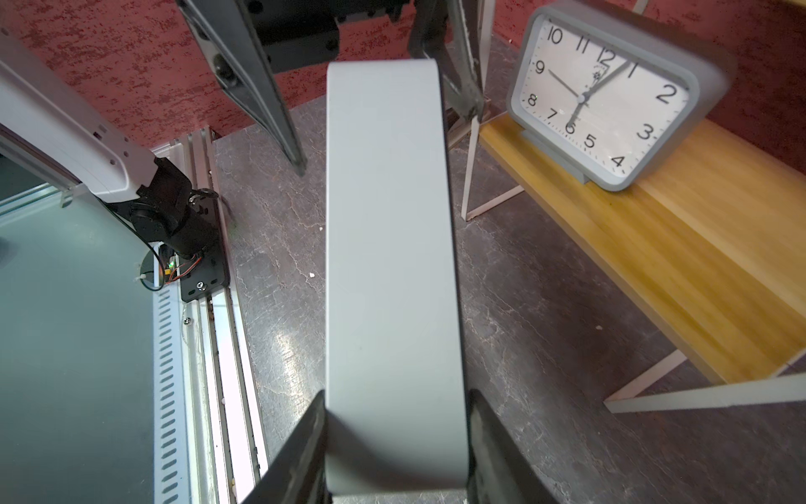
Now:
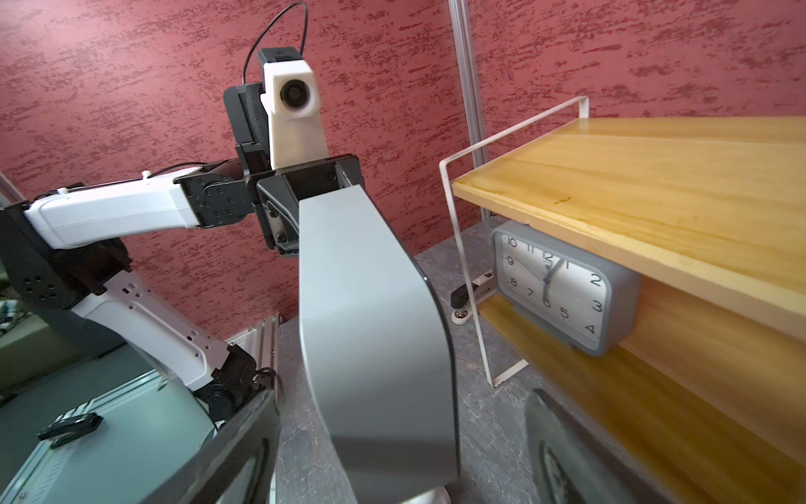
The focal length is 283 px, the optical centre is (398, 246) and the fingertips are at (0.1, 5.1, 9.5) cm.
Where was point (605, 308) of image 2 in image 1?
[664, 131]
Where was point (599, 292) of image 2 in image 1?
[662, 111]
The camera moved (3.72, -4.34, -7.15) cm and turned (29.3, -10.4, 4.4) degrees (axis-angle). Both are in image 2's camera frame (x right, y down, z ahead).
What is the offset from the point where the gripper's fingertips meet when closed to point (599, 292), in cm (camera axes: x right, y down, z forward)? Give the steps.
Same point in image 1: (662, 111)
Lens distortion: small
With the camera's turn undone = (662, 111) rotated by (-29.3, 10.4, -4.4) degrees = (724, 232)
Shift in x = 724 − 599 = 125 px
Pixels from centre = 724 − 398 = 326 px
Depth = (focal length × move right − pixels from centre × move ahead) / shift = (283 × 3.72 − 326 × (-7.15)) / 125 = (1052.76 − (-2330.9)) / 125 = 3383.66 / 125 = 27.1 cm
Right of the camera ≈ 19.4 cm
Down from the camera ≈ 4.0 cm
Offset = (right, down, depth) − fingertips = (19.4, 4.0, 27.1) − (0.1, 5.1, 9.5) = (19.3, -1.1, 17.6) cm
Between the fingers? no
